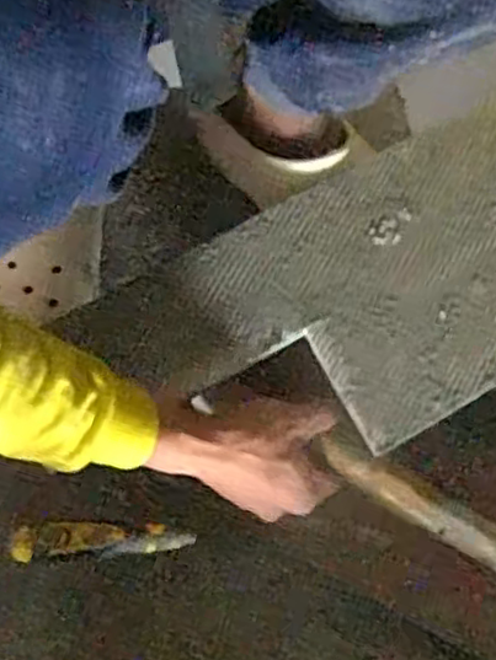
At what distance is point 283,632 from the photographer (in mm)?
539

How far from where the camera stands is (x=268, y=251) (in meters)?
0.556

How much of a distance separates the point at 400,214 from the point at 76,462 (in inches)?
11.50

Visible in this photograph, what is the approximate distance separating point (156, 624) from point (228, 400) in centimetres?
17.5

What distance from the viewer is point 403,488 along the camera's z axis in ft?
1.854

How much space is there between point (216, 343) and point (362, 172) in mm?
168

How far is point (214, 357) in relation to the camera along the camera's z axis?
535 millimetres

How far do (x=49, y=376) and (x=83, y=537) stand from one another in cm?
14.9

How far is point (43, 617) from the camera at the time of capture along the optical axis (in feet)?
1.896

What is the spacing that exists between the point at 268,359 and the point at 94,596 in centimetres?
22.4

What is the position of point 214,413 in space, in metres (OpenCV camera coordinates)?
(-0.022, 0.057, 0.528)

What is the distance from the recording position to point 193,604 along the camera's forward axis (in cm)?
55.7

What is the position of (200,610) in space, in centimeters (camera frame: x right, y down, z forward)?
(-3.4, 20.1, 55.2)

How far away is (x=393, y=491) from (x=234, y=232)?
0.217m

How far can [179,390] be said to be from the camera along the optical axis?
0.524 metres

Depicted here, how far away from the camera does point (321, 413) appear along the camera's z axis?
21.57 inches

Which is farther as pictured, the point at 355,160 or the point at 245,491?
the point at 355,160

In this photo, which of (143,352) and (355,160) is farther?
(355,160)

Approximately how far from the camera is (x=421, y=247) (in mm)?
571

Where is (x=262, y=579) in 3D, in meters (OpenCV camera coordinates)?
(0.011, 0.181, 0.560)
